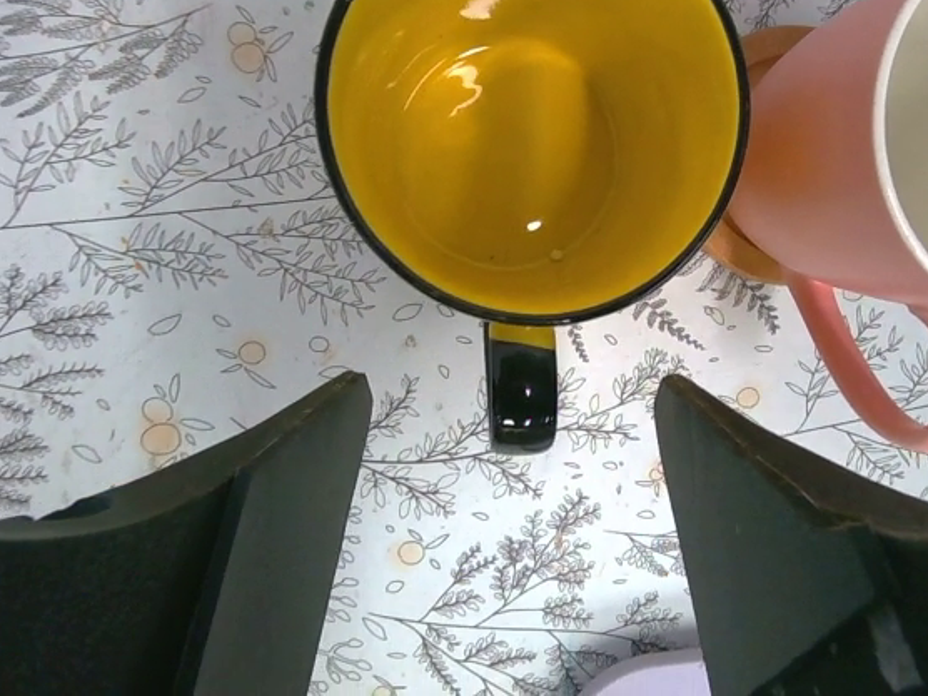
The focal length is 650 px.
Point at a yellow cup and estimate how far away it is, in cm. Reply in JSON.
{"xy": [531, 95], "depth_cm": 20.6}
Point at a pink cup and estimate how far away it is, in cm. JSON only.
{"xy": [923, 127], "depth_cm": 19.4}
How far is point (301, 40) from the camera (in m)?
0.211
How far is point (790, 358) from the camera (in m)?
0.240
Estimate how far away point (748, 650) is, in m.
0.091
